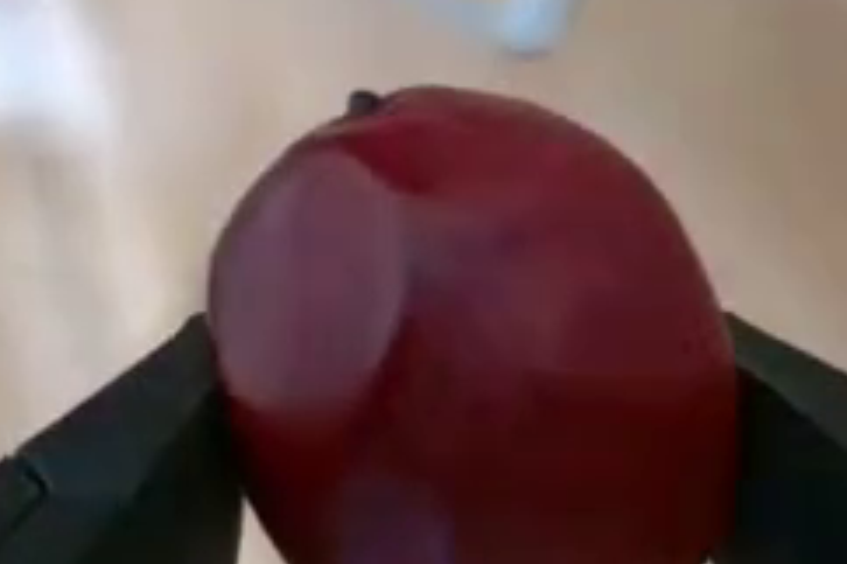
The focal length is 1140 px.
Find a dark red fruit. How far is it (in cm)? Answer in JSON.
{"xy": [477, 373], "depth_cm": 7.9}
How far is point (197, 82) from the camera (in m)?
0.400
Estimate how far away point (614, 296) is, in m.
0.083
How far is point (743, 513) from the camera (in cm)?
8.8
